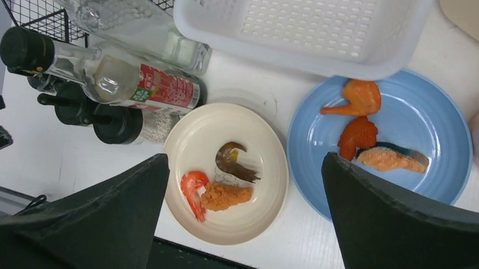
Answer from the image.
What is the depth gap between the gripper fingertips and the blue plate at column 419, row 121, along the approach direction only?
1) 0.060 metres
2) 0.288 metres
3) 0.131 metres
3
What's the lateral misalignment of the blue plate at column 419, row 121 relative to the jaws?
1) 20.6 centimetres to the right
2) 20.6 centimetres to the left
1
